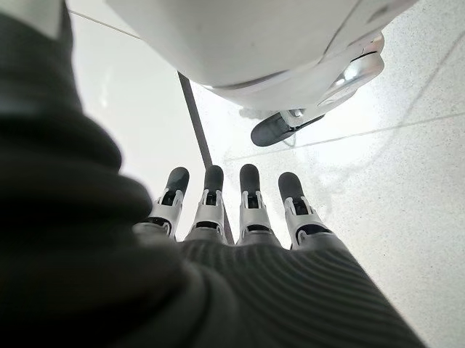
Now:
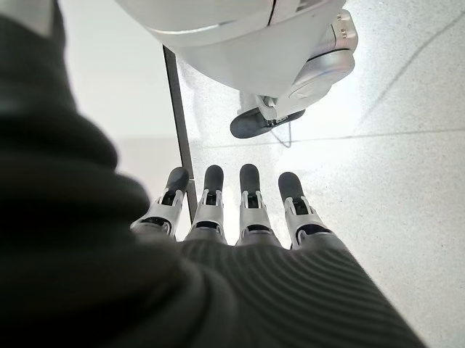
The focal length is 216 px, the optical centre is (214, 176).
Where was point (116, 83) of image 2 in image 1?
[142, 112]
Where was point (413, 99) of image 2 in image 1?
[440, 83]
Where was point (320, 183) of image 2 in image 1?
[353, 181]
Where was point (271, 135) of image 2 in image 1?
[293, 139]
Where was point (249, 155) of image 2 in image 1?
[274, 161]
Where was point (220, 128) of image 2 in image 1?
[241, 138]
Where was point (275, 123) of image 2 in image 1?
[297, 128]
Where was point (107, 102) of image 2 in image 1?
[137, 131]
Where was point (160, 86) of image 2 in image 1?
[180, 107]
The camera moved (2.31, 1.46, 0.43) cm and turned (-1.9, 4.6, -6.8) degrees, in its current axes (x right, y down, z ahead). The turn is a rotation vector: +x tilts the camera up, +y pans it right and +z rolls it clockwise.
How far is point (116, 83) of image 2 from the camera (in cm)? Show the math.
Match in image 1: (142, 112)
Lens distortion: small
Without the rotation = (142, 112) rotated by (1.9, -4.6, 6.8) degrees = (130, 93)
Shift in x = 130 - 116 = 14 px
Pixels from centre = 130 - 214 = -84 px
Depth = (focal length * move right - pixels from centre * move ahead) / shift = (216 * 2.31 - (-84) * 0.43) / 14 = (498.96 - (-36.12)) / 14 = 535.08 / 14 = 38.2 cm
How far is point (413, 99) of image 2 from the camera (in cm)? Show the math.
Match in image 1: (440, 83)
Lens distortion: small
Without the rotation = (440, 83) rotated by (1.9, -4.6, 6.8) degrees = (418, 107)
Shift in y = 107 - 99 = 8 px, too small to triangulate
Estimated depth ≈ 48.3 cm
